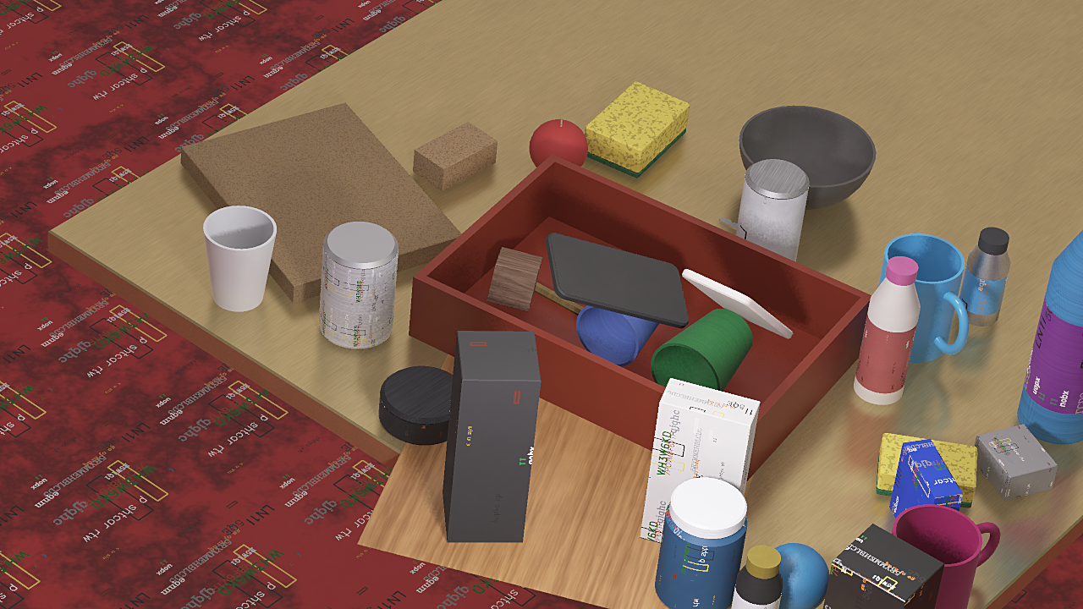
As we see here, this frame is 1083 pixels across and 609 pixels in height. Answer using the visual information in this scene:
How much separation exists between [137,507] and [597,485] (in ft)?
3.922

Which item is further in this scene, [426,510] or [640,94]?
[640,94]

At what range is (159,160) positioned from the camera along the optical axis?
4.638 m

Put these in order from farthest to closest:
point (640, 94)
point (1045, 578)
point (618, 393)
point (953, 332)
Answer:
point (1045, 578)
point (640, 94)
point (953, 332)
point (618, 393)

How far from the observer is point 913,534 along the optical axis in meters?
2.938

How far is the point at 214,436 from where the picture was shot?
13.716ft

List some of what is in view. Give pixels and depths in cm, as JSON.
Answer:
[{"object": "phone", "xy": [737, 303], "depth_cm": 301.3}]

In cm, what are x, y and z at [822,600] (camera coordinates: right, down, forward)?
(25.6, 27.0, 288.1)

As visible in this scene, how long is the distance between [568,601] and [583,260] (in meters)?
0.984

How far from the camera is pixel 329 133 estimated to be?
337.9cm

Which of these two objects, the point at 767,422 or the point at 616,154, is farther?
the point at 616,154

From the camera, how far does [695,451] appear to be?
2.879 m

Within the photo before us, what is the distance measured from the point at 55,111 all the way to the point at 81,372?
0.601m

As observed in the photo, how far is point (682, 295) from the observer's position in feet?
10.367

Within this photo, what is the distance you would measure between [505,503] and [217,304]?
43.6cm

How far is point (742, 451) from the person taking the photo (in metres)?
2.862

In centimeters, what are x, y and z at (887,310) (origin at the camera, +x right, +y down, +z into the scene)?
(33.7, 0.6, 307.4)

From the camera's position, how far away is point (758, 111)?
351.9cm
